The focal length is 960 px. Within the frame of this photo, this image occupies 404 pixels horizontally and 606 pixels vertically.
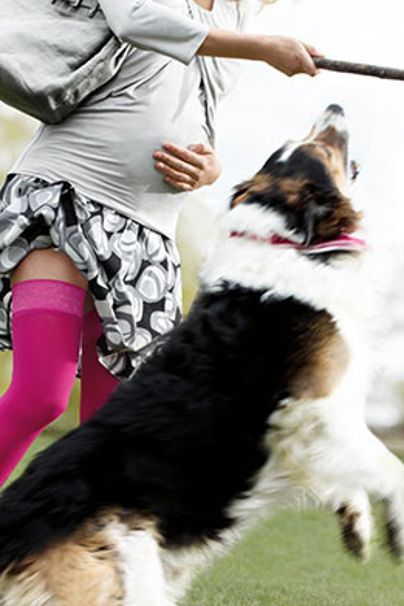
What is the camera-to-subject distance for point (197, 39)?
2.18 metres

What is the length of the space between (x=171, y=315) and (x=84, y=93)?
2.03ft

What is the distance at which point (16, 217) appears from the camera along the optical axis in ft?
7.67

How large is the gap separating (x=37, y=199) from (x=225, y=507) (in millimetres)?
880

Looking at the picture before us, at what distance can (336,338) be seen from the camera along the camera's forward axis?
2.33 m

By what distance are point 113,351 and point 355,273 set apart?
25.8 inches

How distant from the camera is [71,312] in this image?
236 cm

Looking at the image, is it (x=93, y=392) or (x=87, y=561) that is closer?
(x=87, y=561)

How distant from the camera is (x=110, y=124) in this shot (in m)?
2.45

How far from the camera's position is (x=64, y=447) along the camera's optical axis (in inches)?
81.6

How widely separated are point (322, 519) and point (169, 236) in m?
3.74

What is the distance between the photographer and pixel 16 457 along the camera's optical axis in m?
2.39

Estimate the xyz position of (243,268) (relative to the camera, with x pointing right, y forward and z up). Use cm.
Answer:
(10, 239, 9)

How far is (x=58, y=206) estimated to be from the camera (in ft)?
7.74

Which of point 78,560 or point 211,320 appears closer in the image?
point 78,560

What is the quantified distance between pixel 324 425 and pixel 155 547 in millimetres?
482

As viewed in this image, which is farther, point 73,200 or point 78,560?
point 73,200

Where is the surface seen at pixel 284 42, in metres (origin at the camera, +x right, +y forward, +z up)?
(0.19, 2.21, 0.60)

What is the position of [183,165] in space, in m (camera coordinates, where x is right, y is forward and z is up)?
(-0.05, 2.46, 0.36)

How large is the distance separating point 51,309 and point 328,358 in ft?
2.23

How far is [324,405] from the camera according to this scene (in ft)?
7.25
